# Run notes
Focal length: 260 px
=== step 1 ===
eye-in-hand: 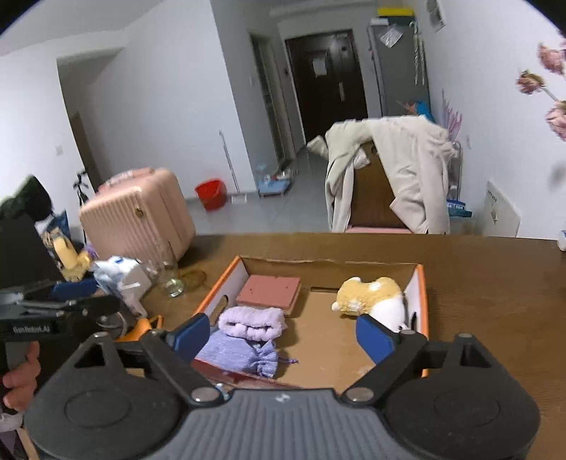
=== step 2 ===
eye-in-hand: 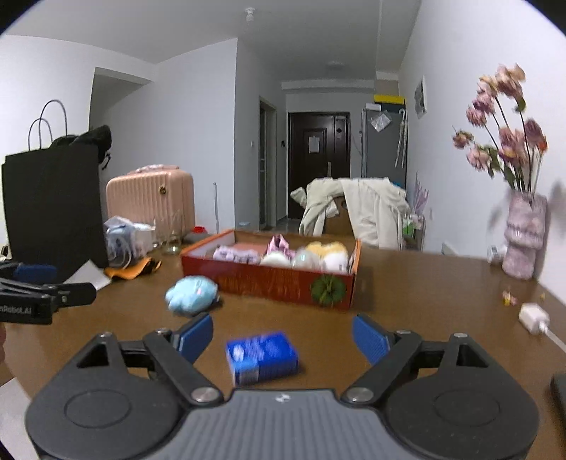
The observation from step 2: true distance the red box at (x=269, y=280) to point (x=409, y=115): 2.970 m.
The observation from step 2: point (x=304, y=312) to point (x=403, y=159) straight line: 3.005 m.
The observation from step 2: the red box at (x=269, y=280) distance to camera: 0.437 m.
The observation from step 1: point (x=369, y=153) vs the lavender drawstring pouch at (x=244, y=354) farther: Point (x=369, y=153).
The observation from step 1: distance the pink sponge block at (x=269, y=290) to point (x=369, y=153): 0.784 m.
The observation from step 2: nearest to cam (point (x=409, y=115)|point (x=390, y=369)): Point (x=390, y=369).
